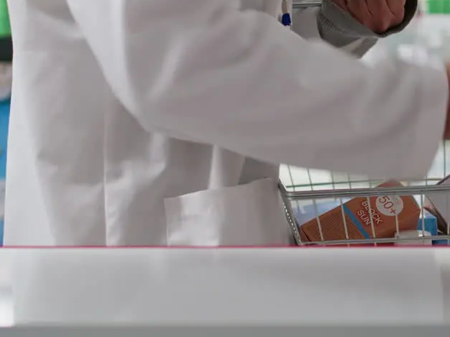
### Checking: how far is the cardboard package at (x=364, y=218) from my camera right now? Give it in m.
1.4 metres

